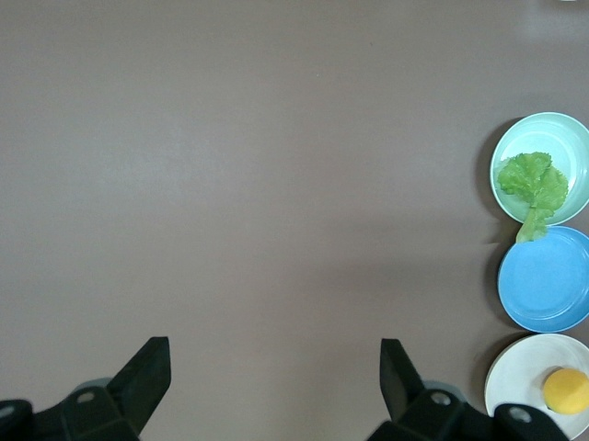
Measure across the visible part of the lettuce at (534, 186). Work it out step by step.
Physical size ≈ 13.9 cm
Opposite edges: (524, 153), (547, 229)
Size in the image = √((547 - 524)² + (229 - 153)²) = 79 px
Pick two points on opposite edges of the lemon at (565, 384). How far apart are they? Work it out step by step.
Physical size ≈ 8.0 cm
Opposite edges: (565, 367), (565, 414)
Size in the image = 414 - 367 = 47 px
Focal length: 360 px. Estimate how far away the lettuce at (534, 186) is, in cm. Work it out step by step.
Depth = focal length × physical size / size in the image = 360 × 13.9 / 79 = 63.3 cm
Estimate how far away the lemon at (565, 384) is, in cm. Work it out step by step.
Depth = focal length × physical size / size in the image = 360 × 8.0 / 47 = 61.3 cm
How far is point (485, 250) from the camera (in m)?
0.653
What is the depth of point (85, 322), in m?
0.633
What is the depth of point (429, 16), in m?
0.607
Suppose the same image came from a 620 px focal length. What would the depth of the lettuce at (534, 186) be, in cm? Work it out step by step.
Depth = focal length × physical size / size in the image = 620 × 13.9 / 79 = 109.1 cm
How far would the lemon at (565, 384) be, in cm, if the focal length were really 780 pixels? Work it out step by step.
Depth = focal length × physical size / size in the image = 780 × 8.0 / 47 = 132.8 cm
